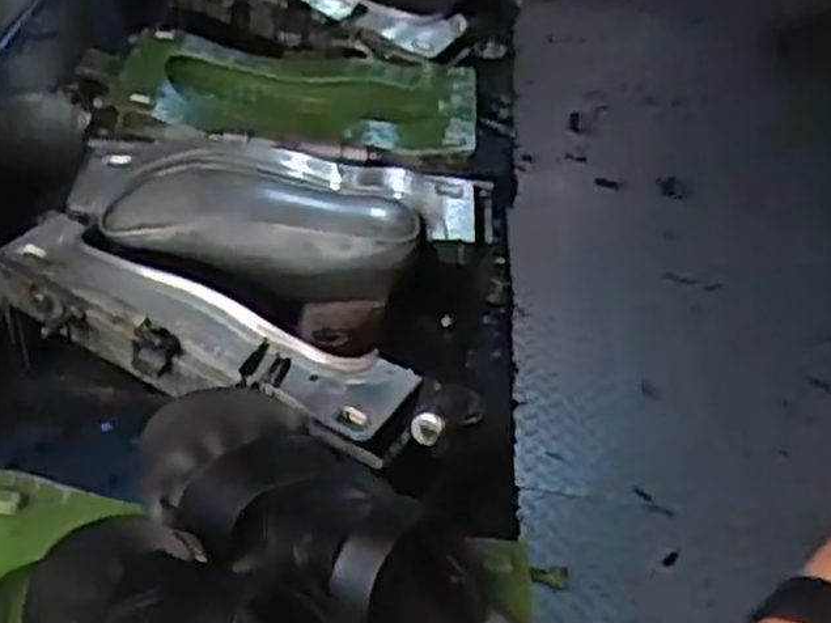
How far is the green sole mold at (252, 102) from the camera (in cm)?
101.6
